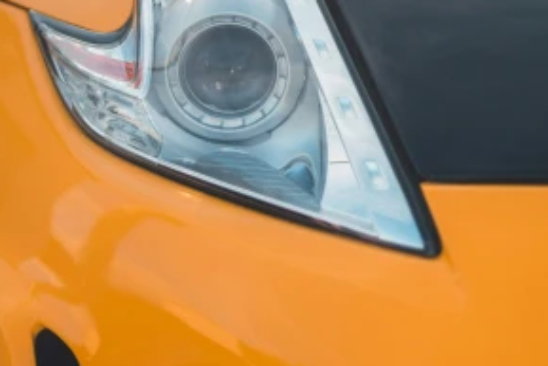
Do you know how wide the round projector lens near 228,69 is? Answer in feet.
0.3
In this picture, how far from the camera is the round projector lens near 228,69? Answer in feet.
6.2
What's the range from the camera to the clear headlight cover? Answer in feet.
6.2
